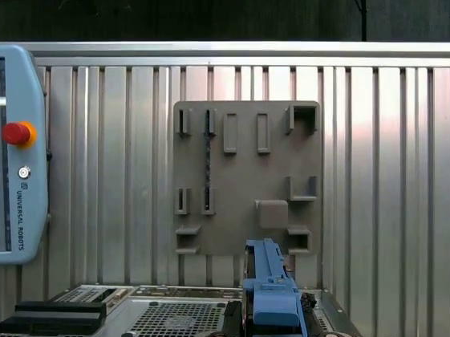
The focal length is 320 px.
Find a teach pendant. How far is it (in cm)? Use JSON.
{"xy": [18, 156], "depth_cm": 41.4}
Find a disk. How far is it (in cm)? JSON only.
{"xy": [269, 294], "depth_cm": 13.8}
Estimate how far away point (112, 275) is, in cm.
45.3
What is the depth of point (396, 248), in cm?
45.3
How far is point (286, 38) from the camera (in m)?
1.255
